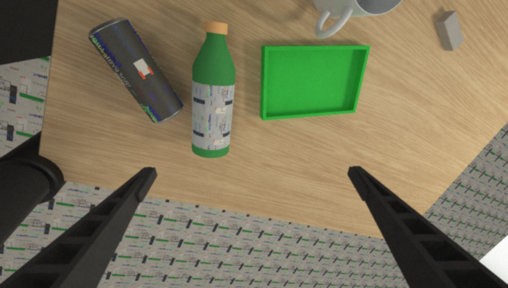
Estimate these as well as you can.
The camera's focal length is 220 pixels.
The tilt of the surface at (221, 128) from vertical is 65°.
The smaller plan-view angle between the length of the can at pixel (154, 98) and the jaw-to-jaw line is 66°.
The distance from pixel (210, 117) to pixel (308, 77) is 192 mm.
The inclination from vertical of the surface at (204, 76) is 60°.
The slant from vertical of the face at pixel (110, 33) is 79°.
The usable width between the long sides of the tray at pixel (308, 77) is 109 mm.
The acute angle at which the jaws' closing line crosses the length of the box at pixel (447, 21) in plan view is 45°.
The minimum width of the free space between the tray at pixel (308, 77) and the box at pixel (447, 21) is 150 mm.
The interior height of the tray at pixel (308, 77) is 15 mm.
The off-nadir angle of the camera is 31°.
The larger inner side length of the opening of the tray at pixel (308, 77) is 177 mm.
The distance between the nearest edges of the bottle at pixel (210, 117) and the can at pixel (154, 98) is 12 mm.
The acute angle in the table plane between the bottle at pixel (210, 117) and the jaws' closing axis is 82°.
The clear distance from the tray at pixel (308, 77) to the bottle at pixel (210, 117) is 49 mm.
